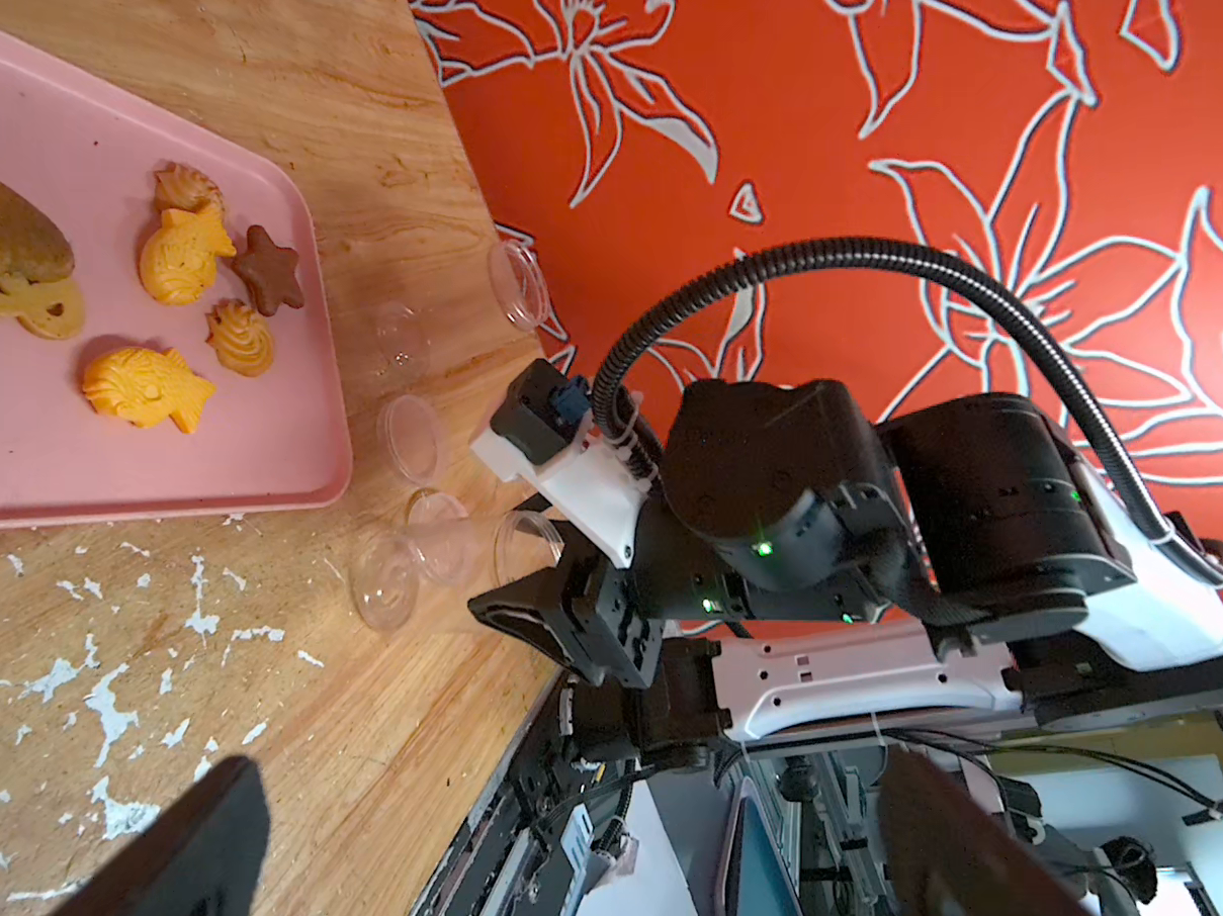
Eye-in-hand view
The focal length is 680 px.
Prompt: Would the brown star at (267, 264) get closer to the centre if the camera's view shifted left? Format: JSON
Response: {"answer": "yes"}

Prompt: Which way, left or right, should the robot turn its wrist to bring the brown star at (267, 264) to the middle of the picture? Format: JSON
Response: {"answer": "left"}

